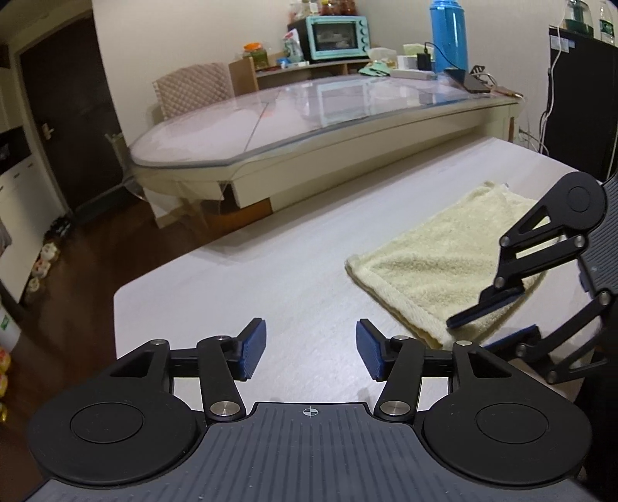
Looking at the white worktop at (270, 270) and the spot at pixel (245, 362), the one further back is the white worktop at (270, 270).
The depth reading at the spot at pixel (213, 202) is thirty-four centimetres.
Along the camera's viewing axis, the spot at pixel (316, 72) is one hundred fifty-four centimetres out.
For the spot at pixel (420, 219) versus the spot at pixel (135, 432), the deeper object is the spot at pixel (420, 219).
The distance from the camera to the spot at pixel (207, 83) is one hundred thirty-four centimetres.
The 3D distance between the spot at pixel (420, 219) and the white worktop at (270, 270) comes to nineteen centimetres.
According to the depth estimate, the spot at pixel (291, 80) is one hundred forty-eight centimetres from the camera.
